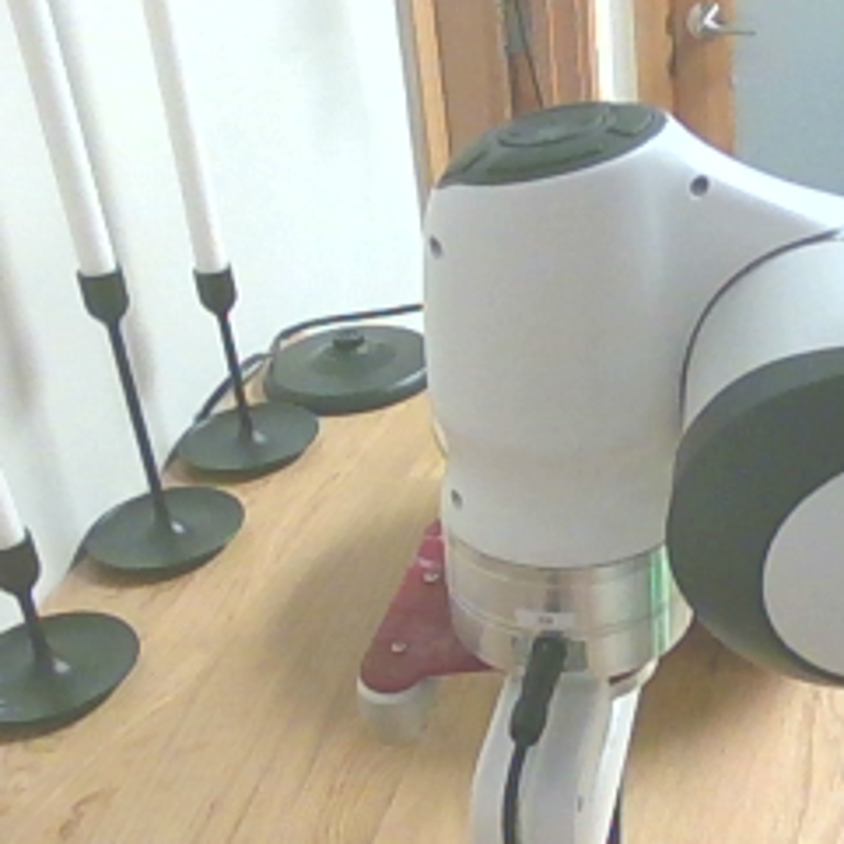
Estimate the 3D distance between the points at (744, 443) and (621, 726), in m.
0.21
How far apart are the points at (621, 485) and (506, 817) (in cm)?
10.8
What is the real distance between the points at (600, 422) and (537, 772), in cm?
11.1
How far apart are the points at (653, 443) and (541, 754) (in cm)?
10.4
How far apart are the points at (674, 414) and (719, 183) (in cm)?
7.2
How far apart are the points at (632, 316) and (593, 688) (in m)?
0.13
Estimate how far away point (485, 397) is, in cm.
41.9
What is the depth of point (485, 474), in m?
0.44
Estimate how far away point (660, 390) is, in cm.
42.2
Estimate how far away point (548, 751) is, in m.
0.44
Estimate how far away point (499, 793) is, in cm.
43.0
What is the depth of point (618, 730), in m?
0.51
